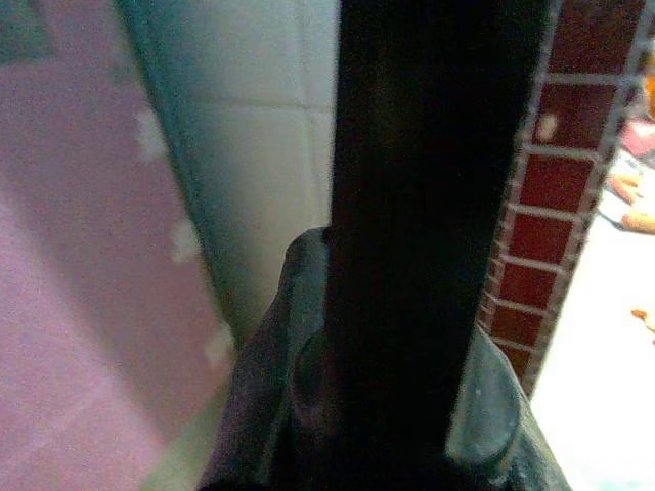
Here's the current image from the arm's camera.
- distance camera to the dark dustpan handle @ (430, 204): 2 inches.
- pixel (120, 186) z distance from camera: 13 inches.
- pixel (638, 352) camera distance: 36 inches.
- pixel (118, 130) → the dark dustpan handle @ (430, 204) length: 13 inches.
- depth reading for pixel (118, 130): 13 inches.
- sensor-to-pixel (299, 128) distance: 16 inches.
- pixel (406, 82) depth from viewpoint: 2 inches.
